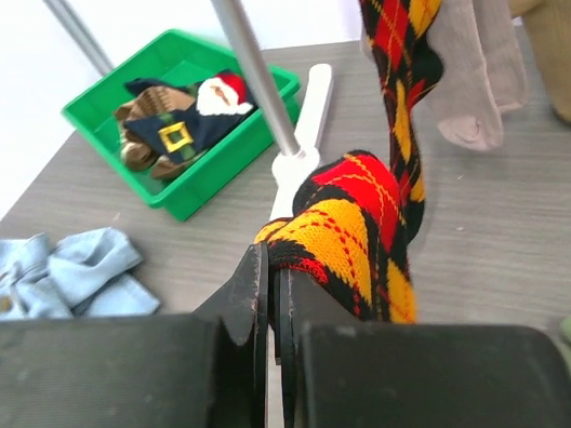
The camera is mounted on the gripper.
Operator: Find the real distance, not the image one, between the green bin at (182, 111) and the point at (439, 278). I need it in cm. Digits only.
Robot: 39.9
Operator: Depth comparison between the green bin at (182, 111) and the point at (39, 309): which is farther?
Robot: green bin at (182, 111)
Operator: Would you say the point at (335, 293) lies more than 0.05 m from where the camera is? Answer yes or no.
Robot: Yes.
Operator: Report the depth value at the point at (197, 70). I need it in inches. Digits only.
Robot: 29.6
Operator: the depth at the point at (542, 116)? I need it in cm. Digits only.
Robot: 45.0
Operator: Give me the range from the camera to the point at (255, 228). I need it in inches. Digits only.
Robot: 19.2
